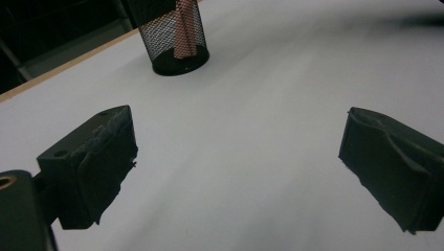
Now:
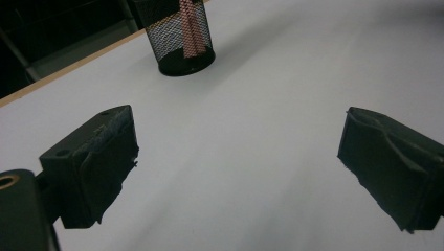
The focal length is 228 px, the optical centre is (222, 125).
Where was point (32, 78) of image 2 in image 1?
[24, 78]
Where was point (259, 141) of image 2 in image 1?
[253, 140]
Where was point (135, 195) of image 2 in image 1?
[129, 195]
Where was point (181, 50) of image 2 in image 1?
[175, 49]
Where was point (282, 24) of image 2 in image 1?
[276, 23]
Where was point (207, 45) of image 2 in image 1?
[202, 44]
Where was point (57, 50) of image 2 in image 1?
[49, 49]
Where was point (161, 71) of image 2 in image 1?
[155, 71]
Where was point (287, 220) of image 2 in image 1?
[281, 218]
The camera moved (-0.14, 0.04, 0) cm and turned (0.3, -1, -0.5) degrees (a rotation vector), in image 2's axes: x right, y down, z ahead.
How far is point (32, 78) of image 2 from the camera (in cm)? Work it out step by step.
In image 1: (24, 78)
Lens distortion: small
Without the rotation = (24, 78) rotated by (-0.3, 1, 0.5) degrees = (31, 78)
Parallax in x = 31 − 32 = -1 px, too small to triangulate
Depth by eye ≈ 131.5 cm
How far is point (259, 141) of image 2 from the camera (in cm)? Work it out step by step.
In image 1: (253, 140)
Lens distortion: small
Without the rotation = (253, 140) rotated by (-0.3, 1, 0.5) degrees = (257, 142)
Parallax in x = 257 − 259 = -2 px, too small to triangulate
Depth by eye ≈ 19.3 cm
